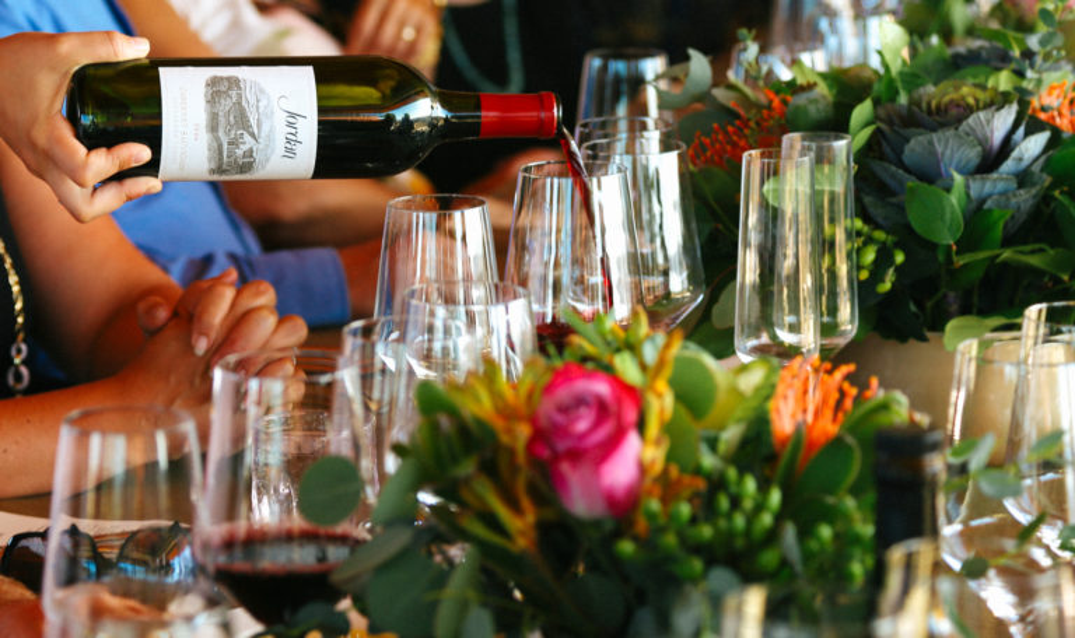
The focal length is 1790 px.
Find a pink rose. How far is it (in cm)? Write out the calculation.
Pixel: (589, 441)
Opposite edges: (573, 363), (605, 515)
Size in pixels = sqrt((605 - 573)^2 + (515 - 363)^2) = 155 px
Real size ≈ 6.5 cm
Depth = focal length * real size / size in pixels = 1790 * 6.5 / 155 = 75.1 cm
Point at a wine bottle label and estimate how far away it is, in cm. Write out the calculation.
Pixel: (238, 123)
Opposite edges: (161, 125), (317, 121)
Size in pixels = sqrt((317 - 161)^2 + (125 - 121)^2) = 156 px
Real size ≈ 9.4 cm
Depth = focal length * real size / size in pixels = 1790 * 9.4 / 156 = 107.9 cm
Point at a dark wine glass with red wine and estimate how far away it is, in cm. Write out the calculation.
Pixel: (270, 475)
Opposite edges: (265, 623), (287, 349)
Size in pixels = sqrt((287 - 265)^2 + (623 - 349)^2) = 275 px
Real size ≈ 12.9 cm
Depth = focal length * real size / size in pixels = 1790 * 12.9 / 275 = 84.0 cm
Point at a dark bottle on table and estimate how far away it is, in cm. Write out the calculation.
Pixel: (289, 115)
Opposite edges: (66, 111), (557, 119)
Size in pixels = sqrt((557 - 66)^2 + (119 - 111)^2) = 491 px
Real size ≈ 31.4 cm
Depth = focal length * real size / size in pixels = 1790 * 31.4 / 491 = 114.5 cm
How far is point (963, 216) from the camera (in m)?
1.222
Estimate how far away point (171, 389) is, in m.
1.394
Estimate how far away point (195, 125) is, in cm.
107.6
